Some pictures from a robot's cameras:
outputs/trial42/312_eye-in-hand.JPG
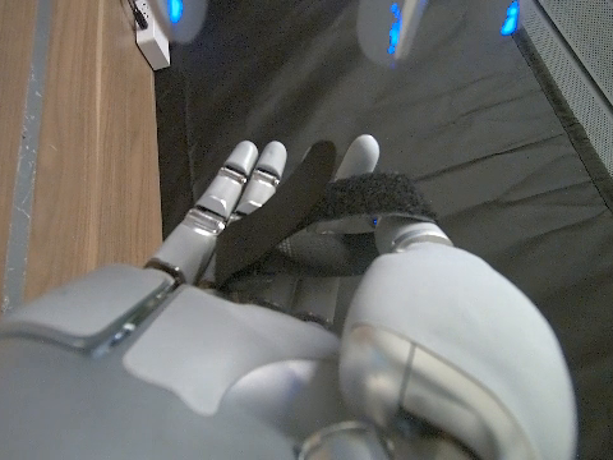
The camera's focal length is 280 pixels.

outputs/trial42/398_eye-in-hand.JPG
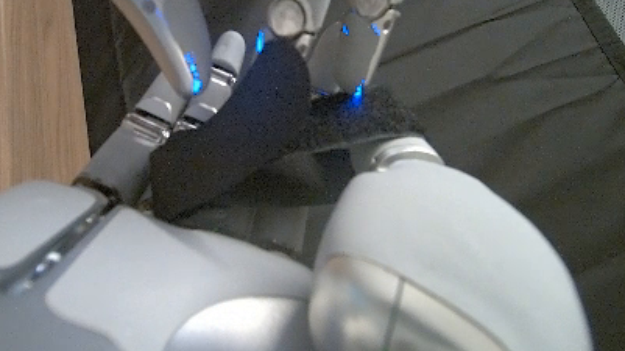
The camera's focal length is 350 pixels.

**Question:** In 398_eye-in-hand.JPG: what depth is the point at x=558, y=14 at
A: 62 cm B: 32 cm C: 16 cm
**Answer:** A: 62 cm

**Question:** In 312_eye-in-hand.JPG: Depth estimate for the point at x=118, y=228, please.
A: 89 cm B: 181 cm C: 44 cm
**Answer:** C: 44 cm

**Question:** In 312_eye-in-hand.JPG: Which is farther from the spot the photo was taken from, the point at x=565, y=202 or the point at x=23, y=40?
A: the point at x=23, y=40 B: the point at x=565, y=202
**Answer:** B: the point at x=565, y=202

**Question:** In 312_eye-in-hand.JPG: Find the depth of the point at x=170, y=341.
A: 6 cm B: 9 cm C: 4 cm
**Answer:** A: 6 cm

